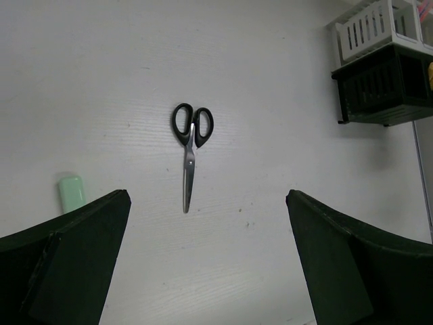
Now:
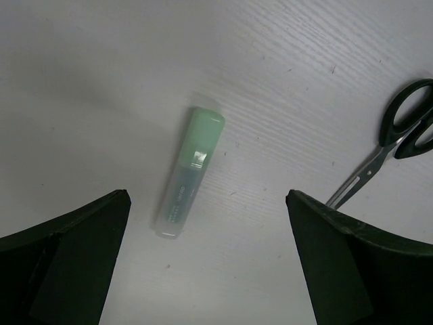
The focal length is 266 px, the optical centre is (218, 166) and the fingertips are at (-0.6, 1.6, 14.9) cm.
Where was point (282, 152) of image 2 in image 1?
[133, 179]
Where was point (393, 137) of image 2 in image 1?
[186, 138]
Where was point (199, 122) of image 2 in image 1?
[66, 186]
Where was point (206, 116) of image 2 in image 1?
[67, 180]
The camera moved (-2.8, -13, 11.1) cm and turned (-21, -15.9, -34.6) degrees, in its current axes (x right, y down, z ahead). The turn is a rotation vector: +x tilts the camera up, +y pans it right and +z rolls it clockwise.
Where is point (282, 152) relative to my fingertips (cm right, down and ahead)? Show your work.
Same point in image 1: (133, 179)
Lens distortion: small
Without the rotation = (133, 179) rotated by (21, 15.9, 34.6) degrees = (240, 54)
Shift in y = 54 − 152 = -98 px
Pixels from centre = 54 − 166 = -112 px
Depth = (focal length × move down − pixels from centre × move ahead) / shift = (266 × (-13) − (-112) × 11.1) / (-98) = (-3458 − (-1243.2)) / (-98) = -2214.8 / (-98) = 22.6 cm
Right of the camera = (x − centre x) × depth / focal length = (282 − 218) × 22.6 / 266 = 5.4 cm
Down from the camera = (y − centre y) × depth / focal length = (152 − 166) × 22.6 / 266 = -1.2 cm
From the fingertips = (right, down, depth) − fingertips = (5.4, -1.2, 22.6) − (-0.6, 1.6, 14.9) = (6.0, -2.8, 7.7) cm
Between the fingers? no
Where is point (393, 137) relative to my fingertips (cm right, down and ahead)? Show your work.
Same point in image 1: (186, 138)
Lens distortion: small
Without the rotation = (186, 138) rotated by (21, 15.9, 34.6) degrees = (314, 43)
Shift in y = 43 − 137 = -94 px
Pixels from centre = 43 − 166 = -123 px
Depth = (focal length × move down − pixels from centre × move ahead) / shift = (266 × (-13) − (-123) × 11.1) / (-94) = (-3458 − (-1365.3)) / (-94) = -2092.7 / (-94) = 22.3 cm
Right of the camera ≈ 14.9 cm
Down from the camera ≈ -2.5 cm
From the fingertips = (right, down, depth) − fingertips = (14.9, -2.5, 22.3) − (-0.6, 1.6, 14.9) = (15.5, -4.1, 7.4) cm
Between the fingers? no
